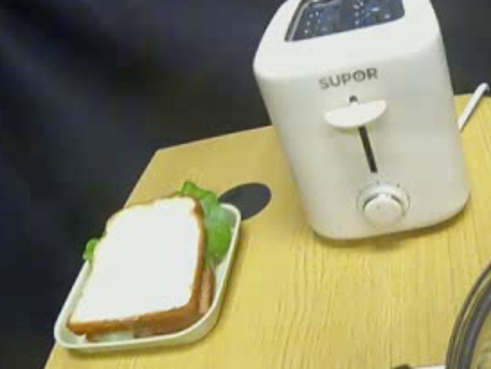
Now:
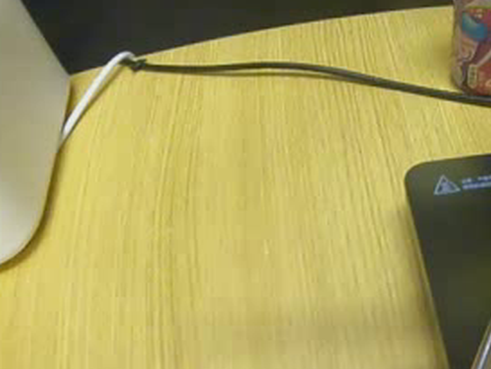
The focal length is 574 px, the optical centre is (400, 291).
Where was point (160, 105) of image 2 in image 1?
out of view
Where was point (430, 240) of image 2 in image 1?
out of view
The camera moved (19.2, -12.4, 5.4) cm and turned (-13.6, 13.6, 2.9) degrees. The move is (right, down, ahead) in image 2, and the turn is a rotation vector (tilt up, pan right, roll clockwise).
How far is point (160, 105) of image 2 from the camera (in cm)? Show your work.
Same point in image 1: out of view, so can't triangulate
Depth by eye ≈ 40.2 cm
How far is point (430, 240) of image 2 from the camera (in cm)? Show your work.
Same point in image 1: out of view, so can't triangulate
Depth by eye ≈ 27.5 cm
